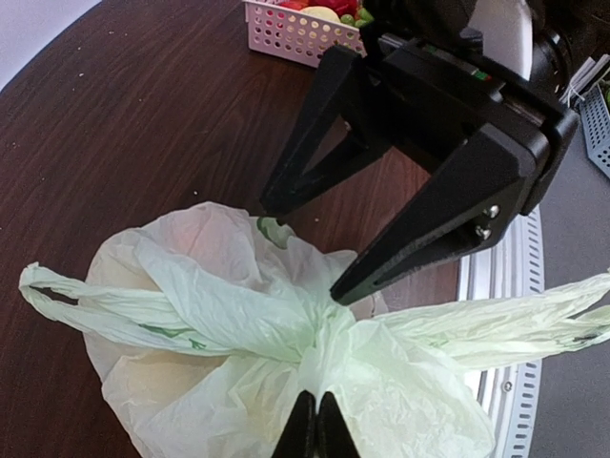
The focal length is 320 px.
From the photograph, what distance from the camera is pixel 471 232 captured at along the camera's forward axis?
0.121 metres

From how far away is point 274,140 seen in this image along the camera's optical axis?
13.01 inches

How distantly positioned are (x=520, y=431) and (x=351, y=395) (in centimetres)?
27.5

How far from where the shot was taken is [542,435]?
0.241m

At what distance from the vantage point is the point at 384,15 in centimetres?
11.3

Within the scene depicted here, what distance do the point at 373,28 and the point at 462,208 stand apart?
9.2 cm

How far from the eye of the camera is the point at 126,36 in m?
0.378

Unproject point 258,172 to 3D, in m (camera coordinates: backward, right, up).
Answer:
(-0.311, -0.054, 0.066)

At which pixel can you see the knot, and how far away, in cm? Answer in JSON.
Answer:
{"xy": [320, 346], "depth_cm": 11.4}

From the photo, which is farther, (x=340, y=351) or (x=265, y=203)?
(x=265, y=203)

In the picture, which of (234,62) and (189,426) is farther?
(234,62)

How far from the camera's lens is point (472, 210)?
8.7 centimetres

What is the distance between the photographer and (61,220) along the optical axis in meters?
0.254

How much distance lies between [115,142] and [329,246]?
0.259 m

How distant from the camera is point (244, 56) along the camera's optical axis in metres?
0.383

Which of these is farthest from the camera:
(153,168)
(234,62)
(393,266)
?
(234,62)

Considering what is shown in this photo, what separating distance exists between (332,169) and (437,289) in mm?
198

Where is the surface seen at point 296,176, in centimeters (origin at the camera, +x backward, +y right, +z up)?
(-13.5, -0.7, 2.7)
